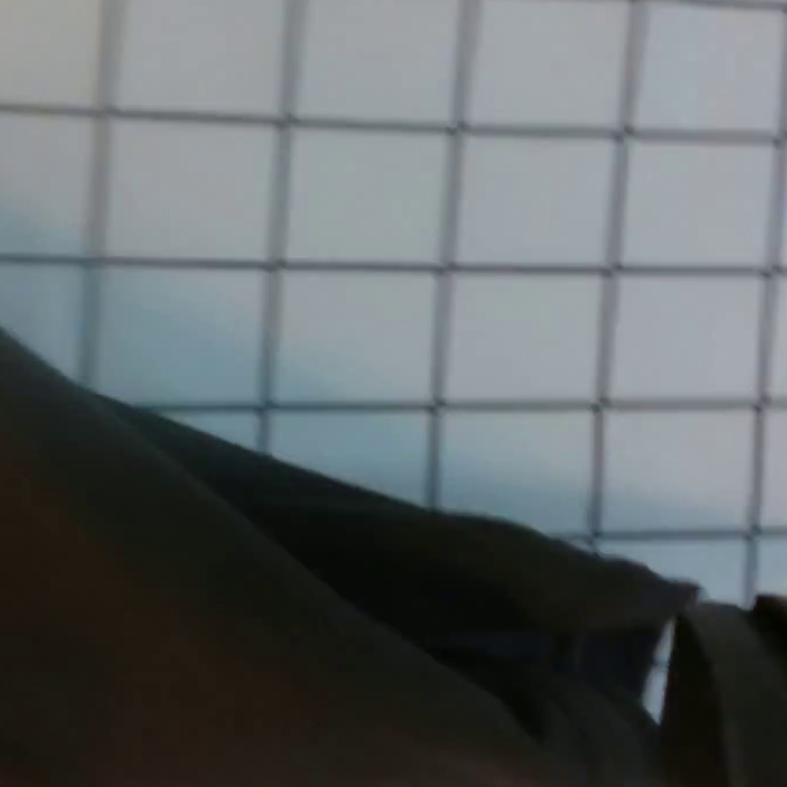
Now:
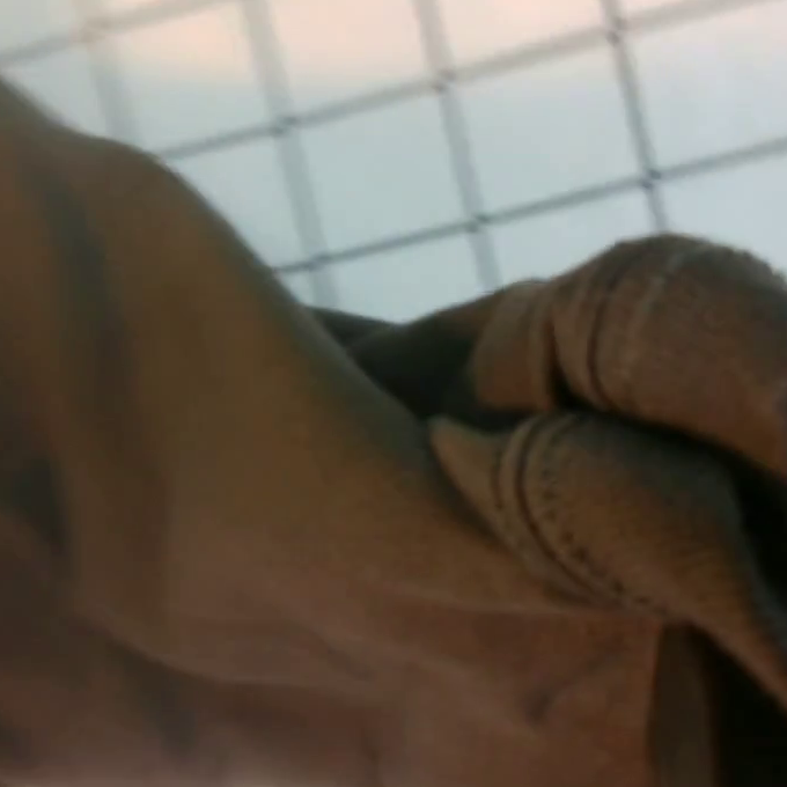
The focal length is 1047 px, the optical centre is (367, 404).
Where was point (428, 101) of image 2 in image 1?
[419, 271]
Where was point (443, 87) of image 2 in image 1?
[437, 261]
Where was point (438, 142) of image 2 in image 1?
[420, 315]
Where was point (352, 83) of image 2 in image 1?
[344, 231]
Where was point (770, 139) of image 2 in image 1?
[722, 389]
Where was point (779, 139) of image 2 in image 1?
[730, 391]
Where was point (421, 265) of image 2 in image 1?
[377, 435]
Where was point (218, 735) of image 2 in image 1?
out of view
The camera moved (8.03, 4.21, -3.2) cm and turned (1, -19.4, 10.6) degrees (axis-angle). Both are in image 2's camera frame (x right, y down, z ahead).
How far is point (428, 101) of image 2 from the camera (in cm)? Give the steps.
Match in image 1: (419, 271)
Lens distortion: small
Without the rotation = (419, 271) rotated by (-1, 19.4, -10.6) degrees = (766, 238)
Shift in x = 766 - 428 = 338 px
Pixels from centre = 766 - 367 = 399 px
Depth = (focal length · move right - pixels from centre · move ahead) / shift = (1047 · 8.03 - 399 · (-3.2)) / 338 = (8407.41 - (-1276.8)) / 338 = 9684.21 / 338 = 28.7 cm
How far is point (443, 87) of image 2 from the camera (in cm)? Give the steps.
Match in image 1: (437, 261)
Lens distortion: small
Without the rotation = (437, 261) rotated by (-1, 19.4, -10.6) degrees = (784, 223)
Shift in x = 784 - 443 = 341 px
Pixels from centre = 784 - 367 = 417 px
Depth = (focal length · move right - pixels from centre · move ahead) / shift = (1047 · 8.03 - 417 · (-3.2)) / 341 = (8407.41 - (-1334.4)) / 341 = 9741.81 / 341 = 28.6 cm
